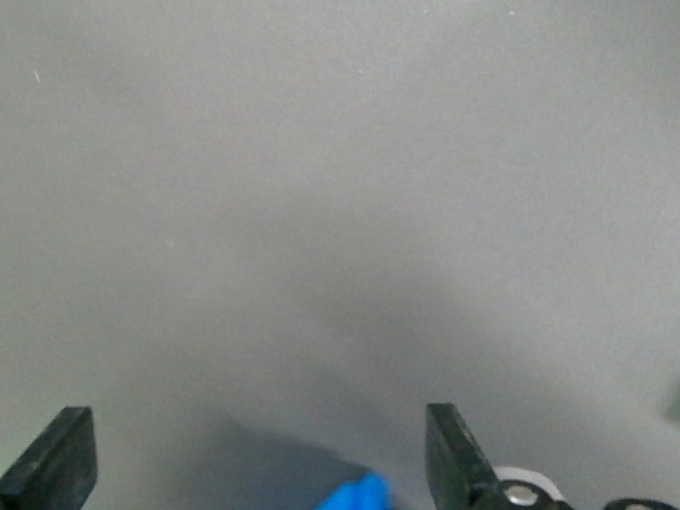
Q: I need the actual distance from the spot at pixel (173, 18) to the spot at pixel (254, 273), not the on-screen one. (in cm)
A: I'd say 19.4 cm.
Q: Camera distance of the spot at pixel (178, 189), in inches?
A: About 16.5 in from the camera.
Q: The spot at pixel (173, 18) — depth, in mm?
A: 382 mm.
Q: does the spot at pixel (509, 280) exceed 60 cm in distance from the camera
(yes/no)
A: no
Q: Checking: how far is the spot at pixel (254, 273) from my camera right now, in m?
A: That's 0.434 m.
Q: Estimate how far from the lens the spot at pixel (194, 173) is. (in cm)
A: 41.5 cm.
